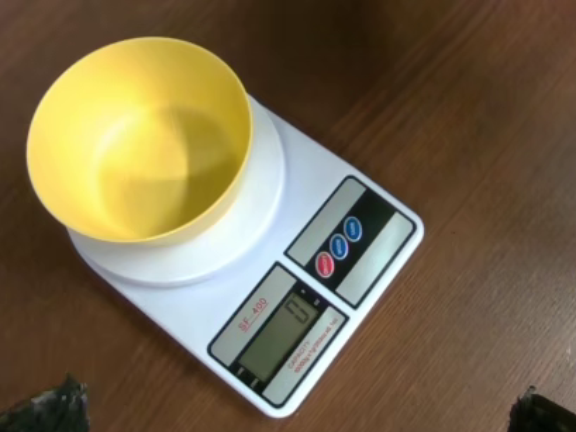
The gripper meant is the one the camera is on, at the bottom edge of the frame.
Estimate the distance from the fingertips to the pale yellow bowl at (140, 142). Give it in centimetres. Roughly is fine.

~24 centimetres

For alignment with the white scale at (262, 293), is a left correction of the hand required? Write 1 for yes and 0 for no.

1

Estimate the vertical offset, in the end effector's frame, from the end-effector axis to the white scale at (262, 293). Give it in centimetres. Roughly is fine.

7 centimetres down

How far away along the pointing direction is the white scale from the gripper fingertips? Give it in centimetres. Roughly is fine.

~17 centimetres

